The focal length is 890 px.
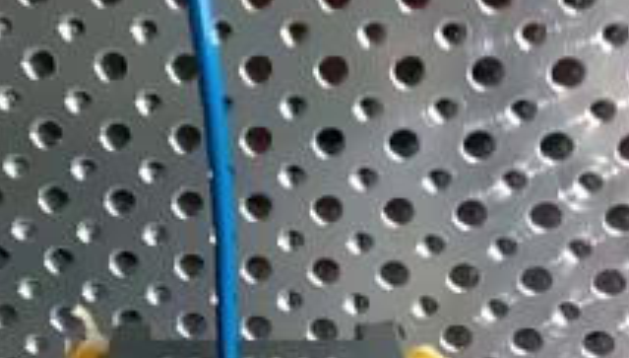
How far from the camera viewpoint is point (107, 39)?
0.241m

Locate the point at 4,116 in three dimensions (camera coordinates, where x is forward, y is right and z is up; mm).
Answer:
(248, -88, 18)

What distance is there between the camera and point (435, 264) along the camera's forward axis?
0.260 metres

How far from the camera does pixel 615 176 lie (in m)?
0.250

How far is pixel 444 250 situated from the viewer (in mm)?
259

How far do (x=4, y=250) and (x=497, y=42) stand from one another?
156 millimetres

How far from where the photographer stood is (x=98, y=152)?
25.1cm

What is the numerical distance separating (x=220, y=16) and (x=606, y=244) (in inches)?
4.91

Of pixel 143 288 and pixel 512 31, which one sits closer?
pixel 512 31

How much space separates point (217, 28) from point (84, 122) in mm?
46

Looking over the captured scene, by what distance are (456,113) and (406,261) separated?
0.149 feet

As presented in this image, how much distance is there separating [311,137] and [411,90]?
30mm

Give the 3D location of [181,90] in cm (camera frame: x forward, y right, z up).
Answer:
(24.5, -3.7, 2.4)

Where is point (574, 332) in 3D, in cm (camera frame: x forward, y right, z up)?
(26.7, 7.6, -4.5)

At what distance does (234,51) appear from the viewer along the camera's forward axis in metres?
0.241

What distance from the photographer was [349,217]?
25.6cm

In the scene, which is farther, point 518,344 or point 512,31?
point 518,344

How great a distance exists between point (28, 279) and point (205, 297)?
55 millimetres

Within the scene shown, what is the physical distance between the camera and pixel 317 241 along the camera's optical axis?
0.850ft

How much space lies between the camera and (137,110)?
0.811 ft
